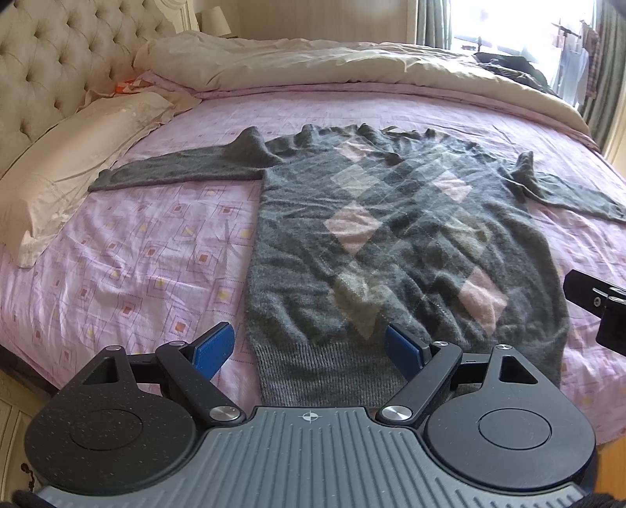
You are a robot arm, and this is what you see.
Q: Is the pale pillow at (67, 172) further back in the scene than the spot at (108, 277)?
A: Yes
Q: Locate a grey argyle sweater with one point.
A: (395, 238)
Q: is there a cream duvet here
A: Yes
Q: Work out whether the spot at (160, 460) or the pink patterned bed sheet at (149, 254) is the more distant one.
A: The pink patterned bed sheet at (149, 254)
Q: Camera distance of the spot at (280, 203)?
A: Approx. 35.6 centimeters
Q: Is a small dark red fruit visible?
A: No
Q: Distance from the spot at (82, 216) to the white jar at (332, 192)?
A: No white jar visible
